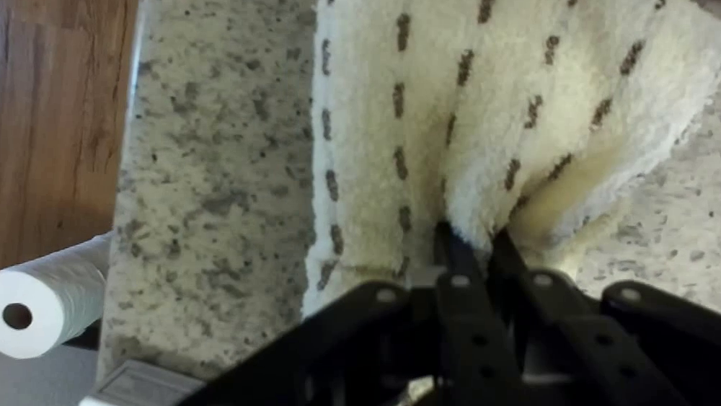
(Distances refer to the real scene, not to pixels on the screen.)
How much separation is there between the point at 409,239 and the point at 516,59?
5.8 centimetres

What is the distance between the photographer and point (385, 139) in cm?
15.1

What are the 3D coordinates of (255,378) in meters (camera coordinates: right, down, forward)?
(-0.018, 0.031, 0.094)

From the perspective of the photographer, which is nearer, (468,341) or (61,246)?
(468,341)

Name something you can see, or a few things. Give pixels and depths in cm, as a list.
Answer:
- towel (484,97): 14.4 cm

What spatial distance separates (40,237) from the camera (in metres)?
1.093

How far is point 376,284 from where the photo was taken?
123mm

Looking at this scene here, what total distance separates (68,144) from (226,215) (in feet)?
3.400

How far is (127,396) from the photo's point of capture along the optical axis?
0.565 ft

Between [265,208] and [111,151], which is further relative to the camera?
[111,151]

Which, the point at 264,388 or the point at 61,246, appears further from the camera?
the point at 61,246

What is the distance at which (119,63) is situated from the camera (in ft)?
3.419

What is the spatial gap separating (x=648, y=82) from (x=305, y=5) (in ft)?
0.352

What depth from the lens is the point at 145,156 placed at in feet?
0.614

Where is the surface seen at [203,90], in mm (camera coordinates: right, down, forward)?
(-54, -39, 182)

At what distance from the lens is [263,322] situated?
0.624ft

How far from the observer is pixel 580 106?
142mm

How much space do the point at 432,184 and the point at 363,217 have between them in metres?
0.022
